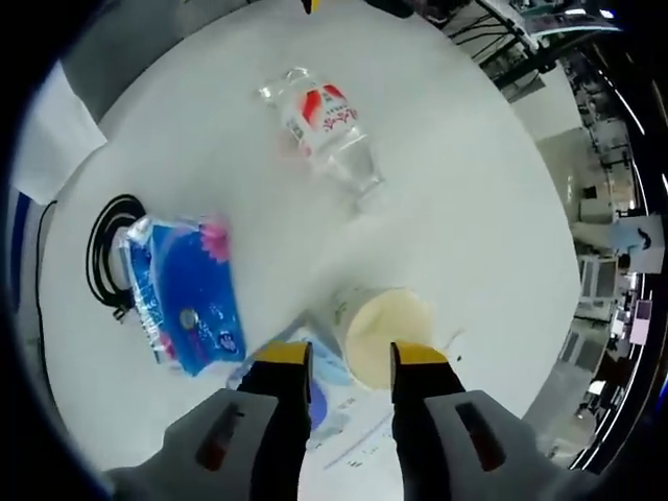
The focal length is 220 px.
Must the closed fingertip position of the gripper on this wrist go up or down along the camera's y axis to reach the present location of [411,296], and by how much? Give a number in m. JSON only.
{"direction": "up", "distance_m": 0.020}

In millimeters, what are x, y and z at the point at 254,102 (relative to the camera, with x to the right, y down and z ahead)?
(-96, -148, 183)

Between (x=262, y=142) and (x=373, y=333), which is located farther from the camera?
(x=262, y=142)

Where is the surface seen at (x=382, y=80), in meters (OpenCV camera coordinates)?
(0.047, -0.208, 0.223)

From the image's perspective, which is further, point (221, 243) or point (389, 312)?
point (221, 243)

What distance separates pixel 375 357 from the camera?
0.132m

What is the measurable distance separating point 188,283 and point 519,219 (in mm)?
458

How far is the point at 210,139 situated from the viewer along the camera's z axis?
17.1cm

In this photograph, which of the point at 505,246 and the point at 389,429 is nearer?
the point at 389,429

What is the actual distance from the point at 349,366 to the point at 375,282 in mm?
101

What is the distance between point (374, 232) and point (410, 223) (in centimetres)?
4.4

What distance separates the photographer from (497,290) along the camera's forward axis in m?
0.268

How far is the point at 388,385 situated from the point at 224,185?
214mm

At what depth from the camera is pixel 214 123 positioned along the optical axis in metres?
0.172

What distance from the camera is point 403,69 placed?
0.233 metres

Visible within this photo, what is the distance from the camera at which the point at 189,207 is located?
0.167 meters

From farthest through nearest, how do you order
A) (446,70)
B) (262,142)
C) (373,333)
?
(446,70) → (262,142) → (373,333)

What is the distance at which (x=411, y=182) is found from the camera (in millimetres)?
228

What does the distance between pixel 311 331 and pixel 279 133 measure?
187mm

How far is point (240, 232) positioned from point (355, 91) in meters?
0.200

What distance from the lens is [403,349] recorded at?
9.7cm

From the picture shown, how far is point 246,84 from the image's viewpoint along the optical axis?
0.179 metres

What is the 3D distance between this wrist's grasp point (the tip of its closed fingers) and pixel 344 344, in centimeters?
1.4

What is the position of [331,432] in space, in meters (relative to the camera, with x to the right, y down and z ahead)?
(-0.016, 0.214, 0.182)

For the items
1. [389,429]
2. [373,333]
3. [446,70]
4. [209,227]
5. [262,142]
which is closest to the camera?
[373,333]

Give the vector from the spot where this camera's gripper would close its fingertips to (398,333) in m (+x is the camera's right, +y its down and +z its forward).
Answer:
(0.024, 0.005, 0.009)

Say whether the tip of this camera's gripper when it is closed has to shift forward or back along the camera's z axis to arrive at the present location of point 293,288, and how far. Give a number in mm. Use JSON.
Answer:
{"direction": "forward", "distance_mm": 65}
